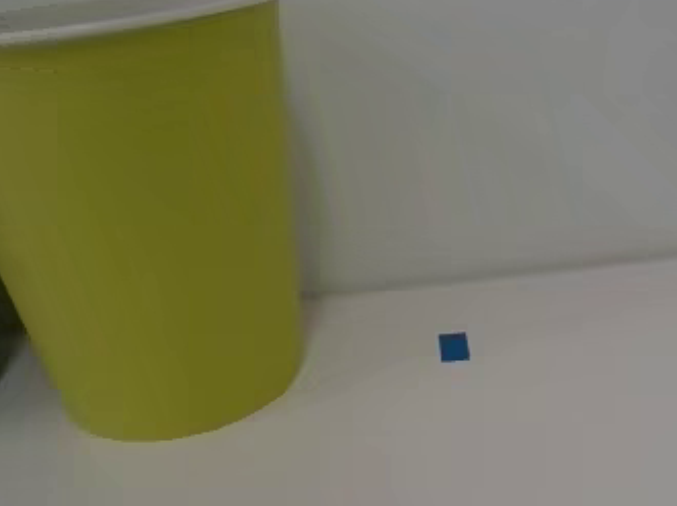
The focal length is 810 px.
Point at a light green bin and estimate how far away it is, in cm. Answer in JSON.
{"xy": [142, 212], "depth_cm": 39.9}
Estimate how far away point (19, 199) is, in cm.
38.9
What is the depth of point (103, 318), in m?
0.427
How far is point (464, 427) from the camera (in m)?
0.461
